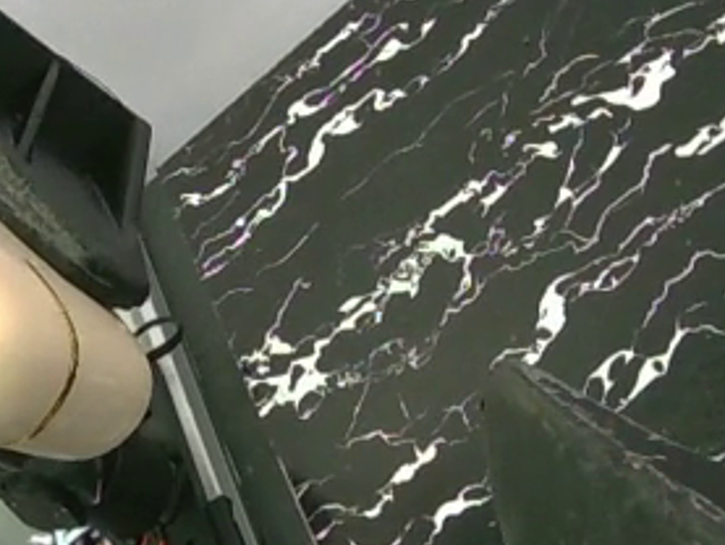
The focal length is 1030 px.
Operator: Report the point-to-point distance between point x=58, y=300 and point x=61, y=127.
[A] 0.036 metres
[B] 0.077 metres
Robot: B
Operator: Work out how far point x=61, y=127 is from the camera's viewpoint.
[A] 0.200 metres
[B] 0.377 metres
[C] 0.709 metres
Robot: A
Operator: How far into the scene is point x=45, y=286, counting from the camera?
[A] 0.198 metres
[B] 0.133 metres
Robot: B
Operator: depth check: point x=352, y=541 beyond point x=249, y=213?
[A] No
[B] Yes
Robot: A
Operator: What's the camera's distance to point x=58, y=300?
[A] 0.044 metres
[B] 0.134 metres
[C] 0.077 metres
Robot: B
Operator: Distance, point x=493, y=341 to point x=249, y=213?
[A] 0.222 metres
[B] 0.807 metres
[C] 0.424 metres
Robot: A
Operator: Depth reading at point x=493, y=341?
[A] 1.050 metres
[B] 0.566 metres
Robot: B
Operator: At what distance from the camera does point x=713, y=286 appear?
[A] 0.518 metres
[B] 1.050 metres
[C] 0.256 metres
[D] 0.126 metres
Robot: A
